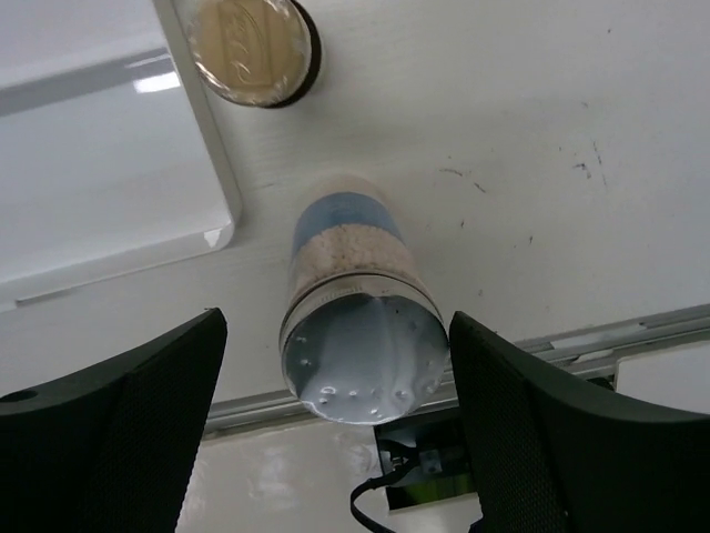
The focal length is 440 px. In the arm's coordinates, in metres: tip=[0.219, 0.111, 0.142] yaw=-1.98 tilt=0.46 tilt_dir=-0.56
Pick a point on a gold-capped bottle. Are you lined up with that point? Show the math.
Gold-capped bottle: at (250, 43)
Spot straight below the gripper: (336, 321)
Error right in the picture ≈ -0.020 m
Error up in the picture ≈ 0.084 m
Picture right, in the arm's axes = (cos(yaw), sin(yaw)) = (cos(-1.98), sin(-1.98)) = (-0.398, -0.917)
Picture up, in the arm's axes = (-sin(yaw), cos(yaw)) = (0.917, -0.398)
Move = error right × picture right + error up × picture up = -0.020 × (-0.398, -0.917) + 0.084 × (0.917, -0.398) = (0.085, -0.015) m
Goal = tip + move = (0.219, 0.111) + (0.085, -0.015) = (0.304, 0.096) m
Distance to move = √(0.085² + (-0.015)²) = 0.086 m
Lined up (within 0.02 m)? 0.086 ≥ 0.02, so no
